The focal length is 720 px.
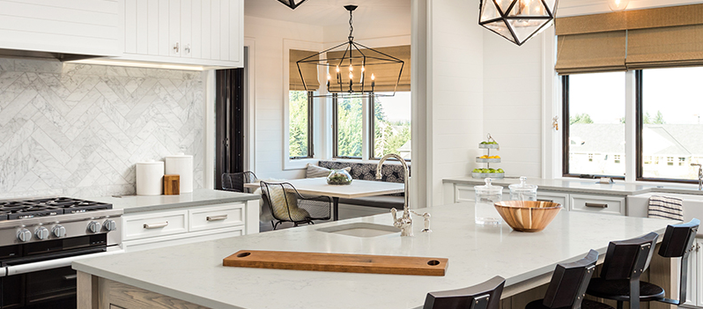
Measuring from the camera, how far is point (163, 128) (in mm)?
5040

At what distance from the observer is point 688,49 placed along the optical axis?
569 cm

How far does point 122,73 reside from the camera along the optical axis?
4.78 m

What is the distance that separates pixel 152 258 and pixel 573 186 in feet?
12.9

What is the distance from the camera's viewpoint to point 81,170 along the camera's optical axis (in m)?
4.56

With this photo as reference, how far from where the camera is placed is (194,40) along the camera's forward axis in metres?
4.73

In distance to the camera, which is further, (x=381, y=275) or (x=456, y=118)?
(x=456, y=118)

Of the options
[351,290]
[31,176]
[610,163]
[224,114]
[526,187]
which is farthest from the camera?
[224,114]

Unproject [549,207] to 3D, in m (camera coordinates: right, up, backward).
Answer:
(0.93, -0.25, -3.48)

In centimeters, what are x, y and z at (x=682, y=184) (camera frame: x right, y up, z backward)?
(256, -24, -581)

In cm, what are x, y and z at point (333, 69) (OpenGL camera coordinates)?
(-23, 101, -875)

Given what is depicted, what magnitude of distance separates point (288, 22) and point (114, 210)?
18.9 feet

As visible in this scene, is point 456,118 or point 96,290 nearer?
point 96,290

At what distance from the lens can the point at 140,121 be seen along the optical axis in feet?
16.0

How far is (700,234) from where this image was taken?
5.04 meters

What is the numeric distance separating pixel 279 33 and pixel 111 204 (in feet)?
18.1

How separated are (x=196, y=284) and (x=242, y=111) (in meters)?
6.74

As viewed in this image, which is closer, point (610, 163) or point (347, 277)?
point (347, 277)

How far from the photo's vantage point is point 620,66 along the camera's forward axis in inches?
238

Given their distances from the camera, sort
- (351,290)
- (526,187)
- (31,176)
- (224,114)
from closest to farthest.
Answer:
(351,290) → (526,187) → (31,176) → (224,114)

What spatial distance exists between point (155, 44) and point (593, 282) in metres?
2.89

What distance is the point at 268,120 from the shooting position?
915 cm

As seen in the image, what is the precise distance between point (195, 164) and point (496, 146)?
284 cm
